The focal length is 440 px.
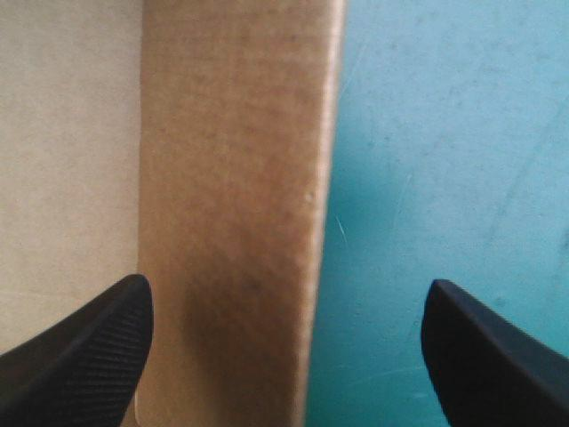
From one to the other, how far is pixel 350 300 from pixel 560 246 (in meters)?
0.09

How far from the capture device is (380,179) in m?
0.19

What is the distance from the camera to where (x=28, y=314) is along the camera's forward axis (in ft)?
0.67

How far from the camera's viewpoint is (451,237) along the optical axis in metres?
0.19

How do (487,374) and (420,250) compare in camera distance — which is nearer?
(487,374)

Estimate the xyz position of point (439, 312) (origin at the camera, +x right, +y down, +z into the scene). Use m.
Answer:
(0.039, 0.030, 0.110)

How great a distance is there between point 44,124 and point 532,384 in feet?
0.64

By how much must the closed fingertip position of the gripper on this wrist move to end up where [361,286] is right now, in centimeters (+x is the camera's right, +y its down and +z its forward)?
(3.3, 0.9, 7.3)

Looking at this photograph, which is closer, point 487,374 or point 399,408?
point 487,374

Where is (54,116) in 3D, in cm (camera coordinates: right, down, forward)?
(-9.8, -3.3, 18.9)

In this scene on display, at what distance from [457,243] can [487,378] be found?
10.8cm

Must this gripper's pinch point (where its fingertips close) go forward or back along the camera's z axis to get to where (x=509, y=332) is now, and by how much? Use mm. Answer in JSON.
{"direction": "back", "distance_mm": 32}

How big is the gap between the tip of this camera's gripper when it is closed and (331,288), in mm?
77

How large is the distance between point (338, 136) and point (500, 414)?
12.3 centimetres

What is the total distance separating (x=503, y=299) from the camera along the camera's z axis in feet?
0.63

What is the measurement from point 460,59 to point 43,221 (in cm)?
19.1

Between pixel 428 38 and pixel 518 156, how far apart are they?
6.1cm

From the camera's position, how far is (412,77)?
0.594 ft

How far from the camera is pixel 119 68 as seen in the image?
0.18 meters

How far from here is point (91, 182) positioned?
193 millimetres

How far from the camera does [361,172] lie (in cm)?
18.7

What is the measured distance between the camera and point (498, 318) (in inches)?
3.82

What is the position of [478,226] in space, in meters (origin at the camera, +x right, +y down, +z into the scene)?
(0.083, 0.014, 0.188)

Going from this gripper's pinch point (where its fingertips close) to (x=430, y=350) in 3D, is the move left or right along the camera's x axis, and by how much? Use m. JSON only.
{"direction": "right", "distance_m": 0.037}
